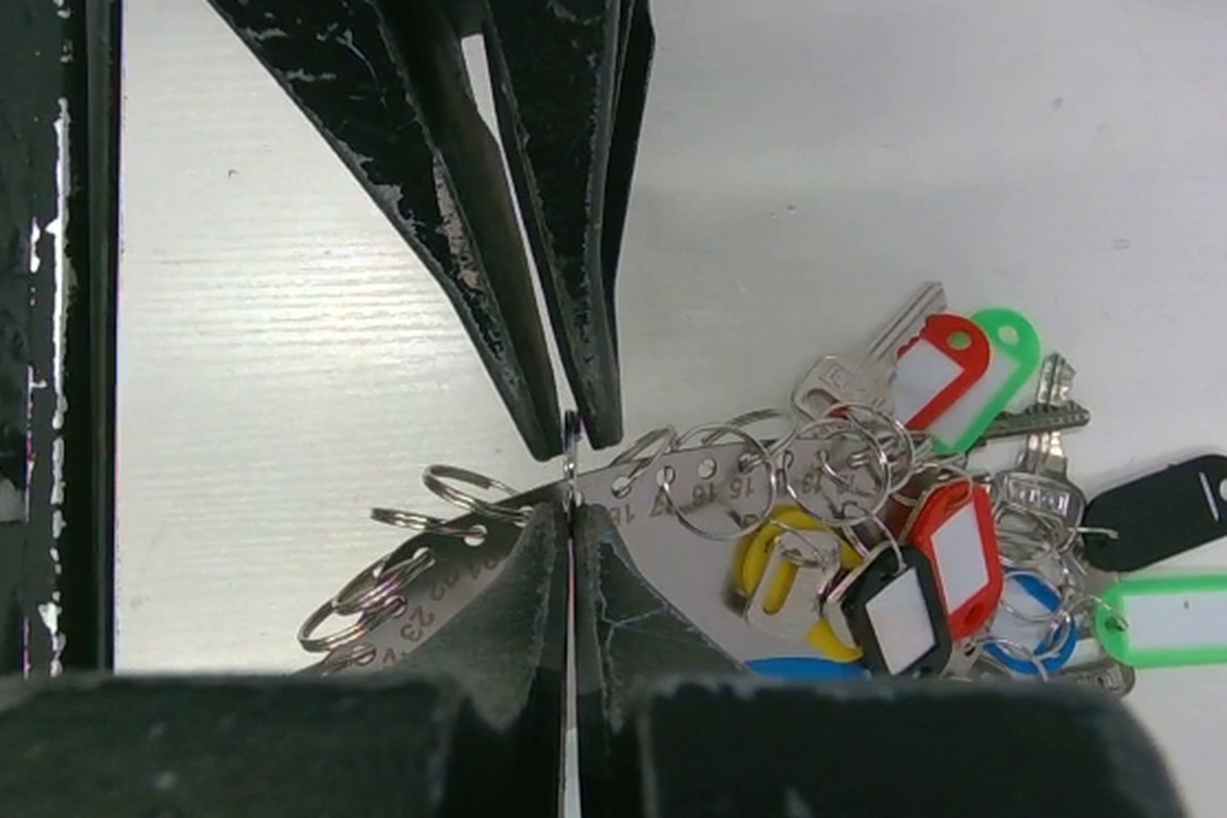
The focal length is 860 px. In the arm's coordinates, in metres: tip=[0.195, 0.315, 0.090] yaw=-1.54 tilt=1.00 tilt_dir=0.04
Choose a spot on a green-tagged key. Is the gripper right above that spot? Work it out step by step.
Green-tagged key: at (1173, 618)
Where the gripper would land: (581, 520)
Gap right in the image ≈ 0.154 m
Gap up in the image ≈ -0.027 m
Image right, in the arm's axes = (cos(yaw), sin(yaw)) = (cos(-1.54), sin(-1.54)) = (0.031, -1.000)
Image up, in the arm's axes = (-sin(yaw), cos(yaw)) = (1.000, 0.031)
Move = gap right × image right + gap up × image up = 0.154 × (0.031, -1.000) + (-0.027) × (1.000, 0.031) = (-0.022, -0.155) m
Target = tip + move = (0.195, 0.315) + (-0.022, -0.155) = (0.173, 0.160) m
Length of the move = √((-0.022)² + (-0.155)²) = 0.157 m
Lined up (within 0.02 m)? 0.157 ≥ 0.02, so no
